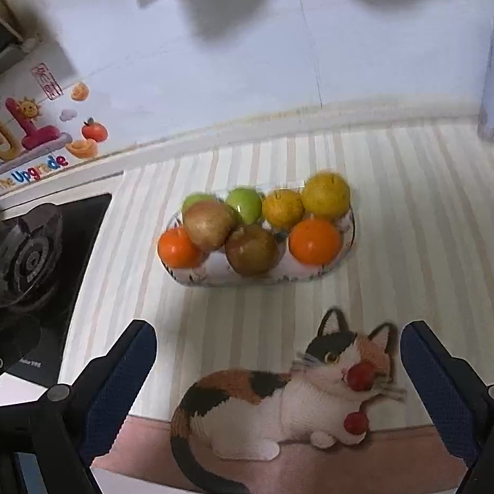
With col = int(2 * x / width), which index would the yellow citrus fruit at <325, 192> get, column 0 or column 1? Column 1.
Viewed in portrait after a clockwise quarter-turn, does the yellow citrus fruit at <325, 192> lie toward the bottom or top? Bottom.
